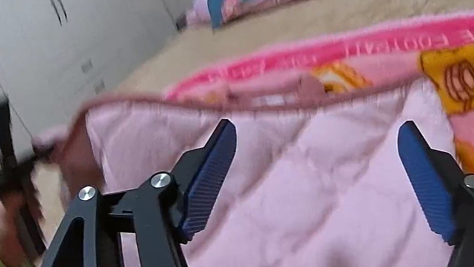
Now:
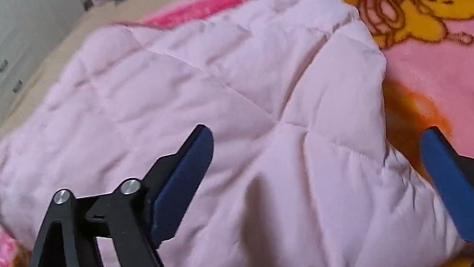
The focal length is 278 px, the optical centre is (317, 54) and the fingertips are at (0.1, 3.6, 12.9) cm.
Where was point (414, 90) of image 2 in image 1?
out of view
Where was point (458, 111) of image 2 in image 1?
out of view
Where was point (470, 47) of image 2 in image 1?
out of view
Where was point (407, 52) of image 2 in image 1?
out of view
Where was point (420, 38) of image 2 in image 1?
out of view
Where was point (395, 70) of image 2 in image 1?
[468, 133]
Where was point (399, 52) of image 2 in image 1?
[472, 118]
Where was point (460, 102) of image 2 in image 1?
out of view
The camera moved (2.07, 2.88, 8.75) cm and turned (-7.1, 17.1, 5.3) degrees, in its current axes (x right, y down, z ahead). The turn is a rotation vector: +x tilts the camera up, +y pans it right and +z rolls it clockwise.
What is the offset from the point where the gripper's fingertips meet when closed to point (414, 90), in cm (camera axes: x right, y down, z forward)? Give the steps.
Match in image 1: out of view, so can't triangulate
Depth by eye ~ 23.8 cm
Right of the camera ~ 8.8 cm
Down from the camera ~ 3.2 cm
From the fingertips = (right, down, depth) - fingertips = (8.8, 3.2, 23.8) - (0.1, 3.6, 12.9) = (8.7, -0.4, 10.9) cm
Between the fingers? no
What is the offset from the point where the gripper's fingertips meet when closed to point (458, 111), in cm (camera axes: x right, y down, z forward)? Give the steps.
Match in image 1: out of view, so can't triangulate
Depth by eye ~ 20.4 cm
Right of the camera ~ 11.7 cm
Down from the camera ~ 4.7 cm
From the fingertips = (right, down, depth) - fingertips = (11.7, 4.7, 20.4) - (0.1, 3.6, 12.9) = (11.6, 1.1, 7.5) cm
Between the fingers? no
